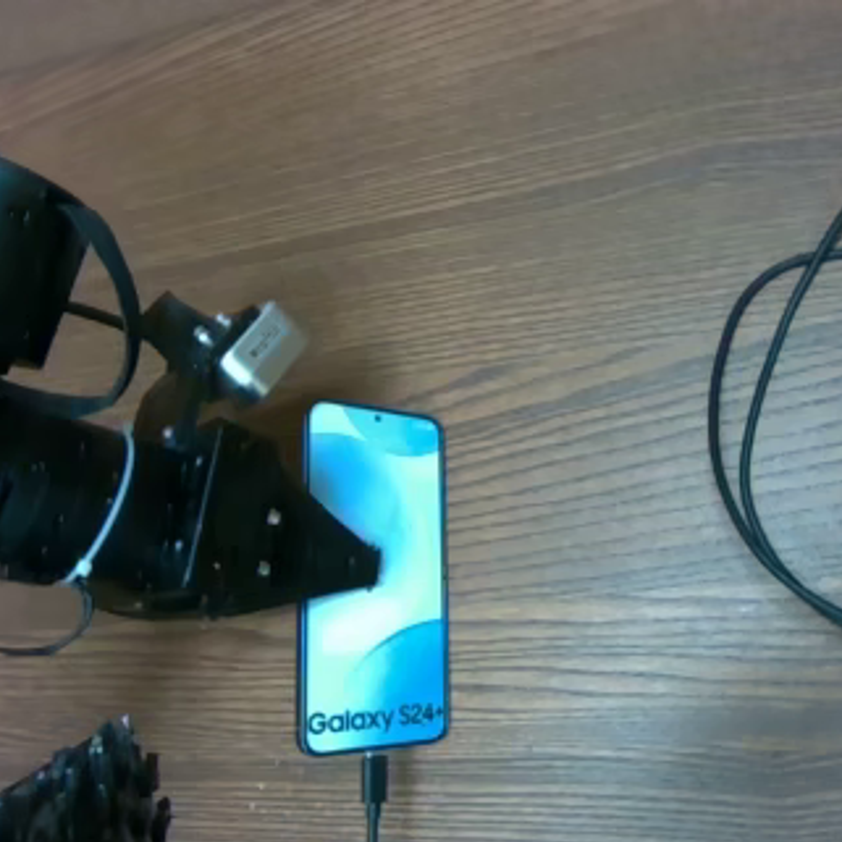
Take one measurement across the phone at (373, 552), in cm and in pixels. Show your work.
Physical span ≈ 16.2 cm
Edge pixels: (373, 407), (373, 748)
Span in the image = 748 - 407 = 341 px
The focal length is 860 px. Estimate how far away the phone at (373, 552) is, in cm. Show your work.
Depth = focal length * physical span / span in the image = 860 * 16.2 / 341 = 40.9 cm
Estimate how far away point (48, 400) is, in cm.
29.7
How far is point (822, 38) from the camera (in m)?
0.43
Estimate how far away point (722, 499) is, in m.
0.40
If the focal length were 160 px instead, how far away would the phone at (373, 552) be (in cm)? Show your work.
Depth = focal length * physical span / span in the image = 160 * 16.2 / 341 = 7.6 cm
